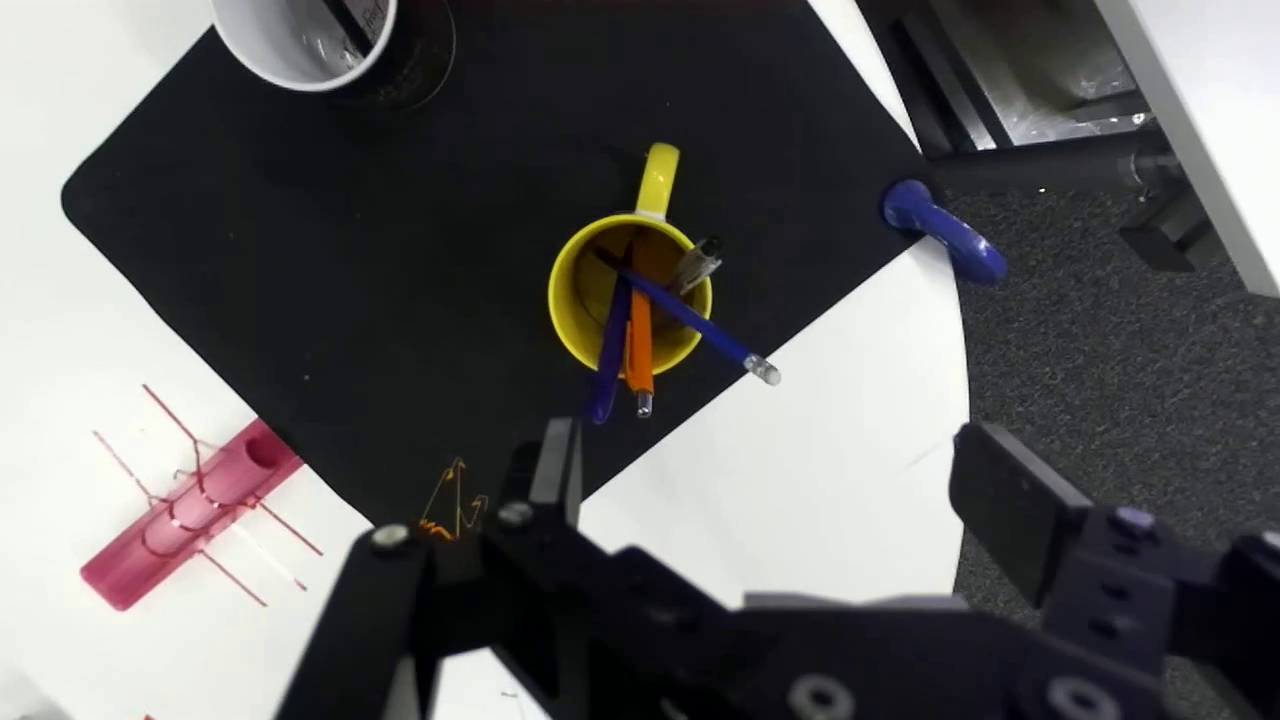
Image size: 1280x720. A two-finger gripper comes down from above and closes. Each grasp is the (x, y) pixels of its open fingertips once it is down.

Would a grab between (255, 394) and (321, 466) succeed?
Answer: No

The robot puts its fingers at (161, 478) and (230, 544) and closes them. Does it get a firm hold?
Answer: Yes

